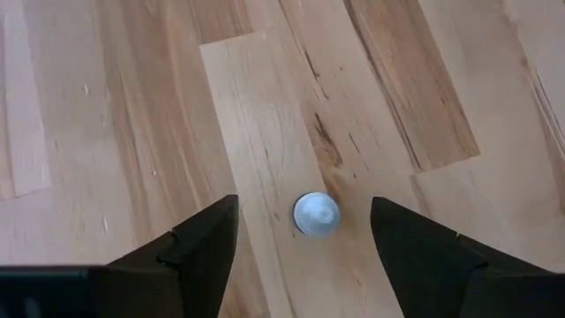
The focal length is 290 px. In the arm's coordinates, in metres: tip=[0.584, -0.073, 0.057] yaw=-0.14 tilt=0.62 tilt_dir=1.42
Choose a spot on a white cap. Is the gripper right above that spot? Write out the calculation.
White cap: at (315, 213)
Spot straight below the gripper: (311, 211)
Error right in the image ≈ 0.001 m
Error up in the image ≈ -0.001 m
Image right, in the arm's axes = (cos(yaw), sin(yaw)) = (cos(-0.14), sin(-0.14)) = (0.990, -0.140)
Image up, in the arm's axes = (-sin(yaw), cos(yaw)) = (0.140, 0.990)
Move = error right × image right + error up × image up = 0.001 × (0.990, -0.140) + (-0.001) × (0.140, 0.990) = (0.001, -0.001) m
New position = tip + move = (0.584, -0.073) + (0.001, -0.001) = (0.585, -0.074) m
Distance to move = √(0.001² + (-0.001)²) = 0.001 m
Lined up (within 0.02 m)? 0.001 < 0.02, so yes
